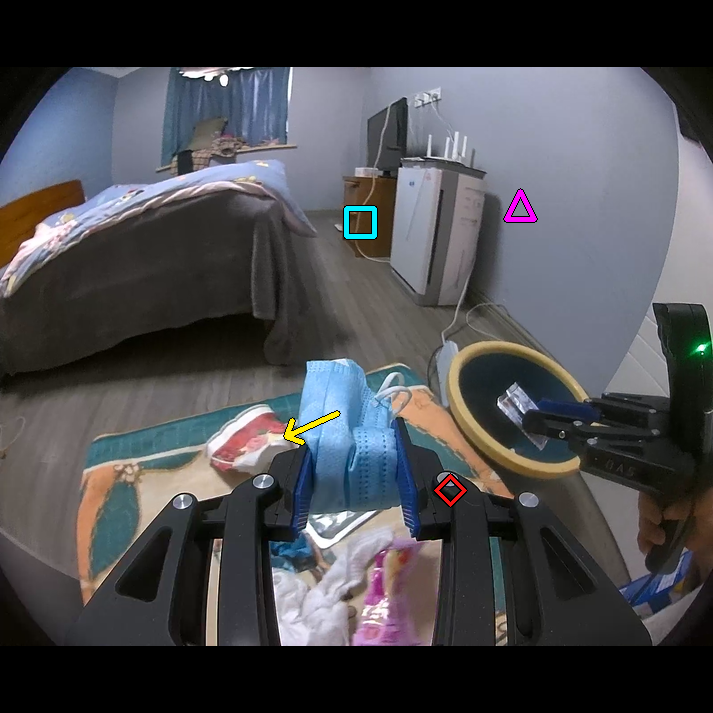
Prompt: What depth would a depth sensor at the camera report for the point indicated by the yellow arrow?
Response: 0.270 m

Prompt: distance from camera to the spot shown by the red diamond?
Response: 0.070 m

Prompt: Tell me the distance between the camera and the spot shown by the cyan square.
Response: 1.434 m

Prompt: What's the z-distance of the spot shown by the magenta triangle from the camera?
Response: 0.739 m

